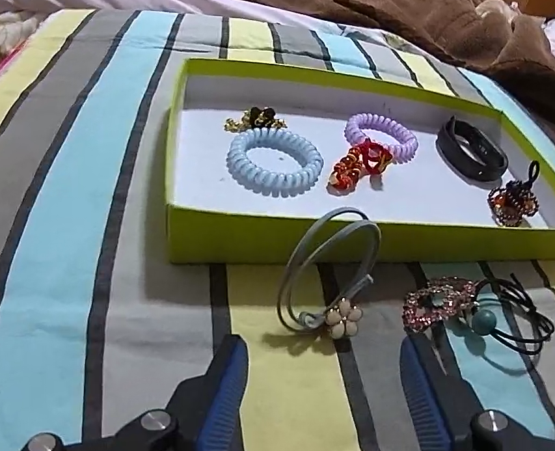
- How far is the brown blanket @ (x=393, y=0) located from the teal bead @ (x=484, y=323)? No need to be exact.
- About 29 in, straight-line.
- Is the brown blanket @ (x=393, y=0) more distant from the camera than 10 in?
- Yep.
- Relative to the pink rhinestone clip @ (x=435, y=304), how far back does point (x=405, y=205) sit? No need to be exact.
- 2 in more distance.
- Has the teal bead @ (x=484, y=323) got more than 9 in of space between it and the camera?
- Nope.
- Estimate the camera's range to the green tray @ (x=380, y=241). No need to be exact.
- Estimated at 7 in.
